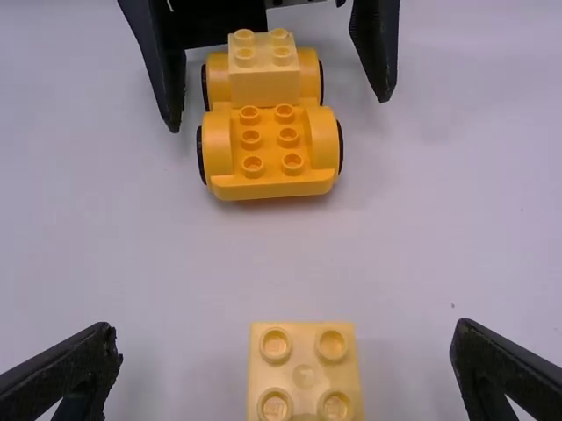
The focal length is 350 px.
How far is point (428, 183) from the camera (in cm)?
16.4
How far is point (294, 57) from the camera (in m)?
0.155
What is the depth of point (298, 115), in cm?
15.7
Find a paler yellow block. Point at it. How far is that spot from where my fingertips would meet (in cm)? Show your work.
Where the fingertips would meet: pixel (284, 340), depth ≈ 9.5 cm
Paler yellow block: pixel (303, 370), depth ≈ 9.6 cm
Ahead = object depth - fingertip depth = 9.6 - 9.5 = 0.1 cm
Right of the fingertips ≈ 0.5 cm
Down from the fingertips ≈ 0.9 cm
Straight-line distance = √(ahead² + right² + down²) = √(0.1² + 0.5² + 0.9²) = 1.0 cm
